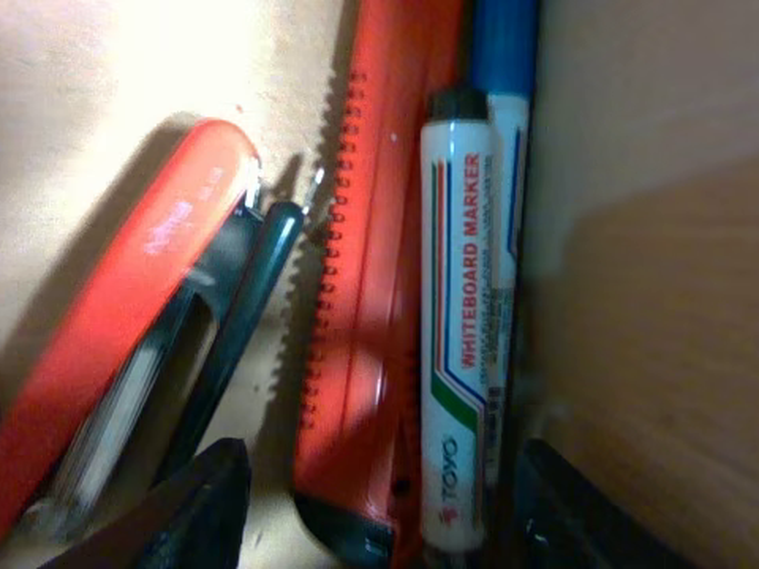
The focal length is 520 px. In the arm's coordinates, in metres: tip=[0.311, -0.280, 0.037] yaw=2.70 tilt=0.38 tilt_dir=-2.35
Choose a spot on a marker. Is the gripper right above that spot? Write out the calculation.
Marker: pixel (503, 68)
Where the gripper would land: (353, 398)
Offset right in the picture ≈ 0.034 m
Offset up in the picture ≈ 0.081 m
Picture right, in the arm's axes = (cos(yaw), sin(yaw)) = (cos(2.70), sin(2.70)) = (-0.904, 0.427)
Picture up, in the arm's axes = (-sin(yaw), cos(yaw)) = (-0.427, -0.904)
Move = offset right * picture right + offset up * picture up = 0.034 * (-0.904, 0.427) + 0.081 * (-0.427, -0.904) = (-0.065, -0.059) m
Goal = tip + move = (0.311, -0.280) + (-0.065, -0.059) = (0.246, -0.339) m
Length of the move = sqrt((-0.065)^2 + (-0.059)^2) = 0.088 m
Lined up (within 0.02 m)? 0.088 >= 0.02, so no
